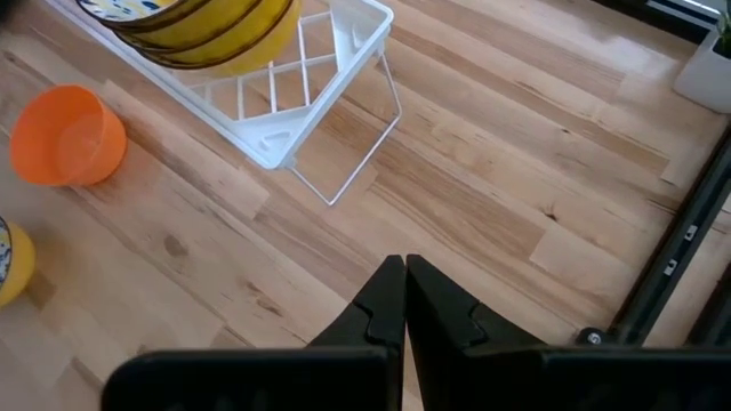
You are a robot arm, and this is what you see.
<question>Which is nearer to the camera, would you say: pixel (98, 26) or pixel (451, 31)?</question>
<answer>Pixel (98, 26).</answer>
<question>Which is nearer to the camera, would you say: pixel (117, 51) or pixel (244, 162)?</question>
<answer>Pixel (117, 51).</answer>
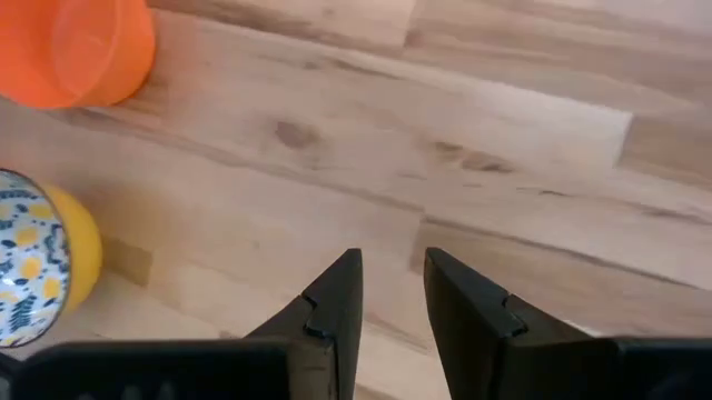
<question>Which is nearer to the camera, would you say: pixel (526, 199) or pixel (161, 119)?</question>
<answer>Pixel (526, 199).</answer>
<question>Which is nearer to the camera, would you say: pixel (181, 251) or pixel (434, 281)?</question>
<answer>Pixel (434, 281).</answer>
